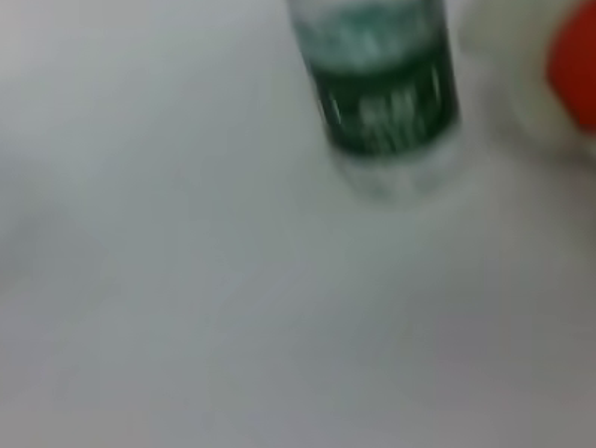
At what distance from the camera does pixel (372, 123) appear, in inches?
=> Somewhere near 14.4in.
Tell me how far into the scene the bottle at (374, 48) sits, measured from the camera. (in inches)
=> It's roughly 13.3in from the lens.
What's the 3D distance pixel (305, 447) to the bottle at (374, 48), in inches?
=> Around 5.9in.
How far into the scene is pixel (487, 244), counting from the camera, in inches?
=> I'd say 14.9in.
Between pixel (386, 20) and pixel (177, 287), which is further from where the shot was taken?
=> The farther one is pixel (177, 287).
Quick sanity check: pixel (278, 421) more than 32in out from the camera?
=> no
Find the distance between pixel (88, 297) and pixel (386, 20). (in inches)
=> Looks like 7.3in.
